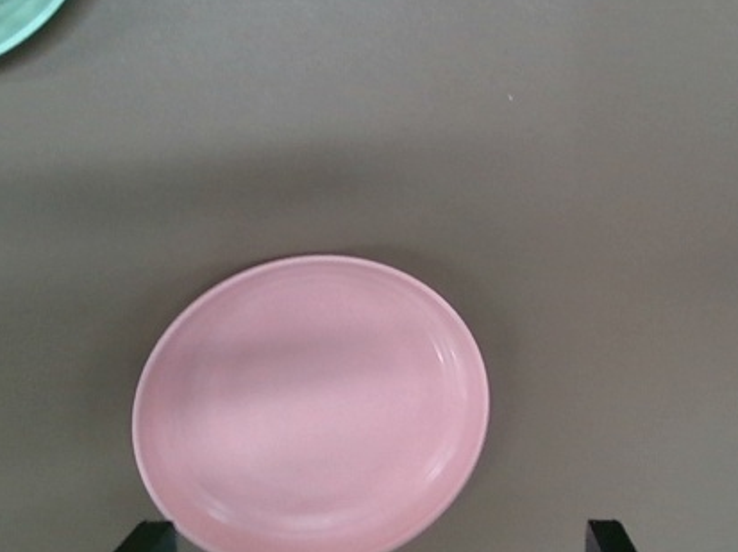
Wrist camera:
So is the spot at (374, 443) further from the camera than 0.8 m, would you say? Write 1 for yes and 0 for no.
0

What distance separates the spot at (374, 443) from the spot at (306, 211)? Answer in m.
0.151 m

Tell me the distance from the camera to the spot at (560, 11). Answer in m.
0.370 m

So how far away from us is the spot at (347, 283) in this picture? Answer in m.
0.389 m

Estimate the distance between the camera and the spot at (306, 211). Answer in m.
0.381 m

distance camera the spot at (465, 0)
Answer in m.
0.361 m

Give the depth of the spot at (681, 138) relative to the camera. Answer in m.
0.402 m

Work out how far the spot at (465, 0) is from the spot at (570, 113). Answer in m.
0.087 m

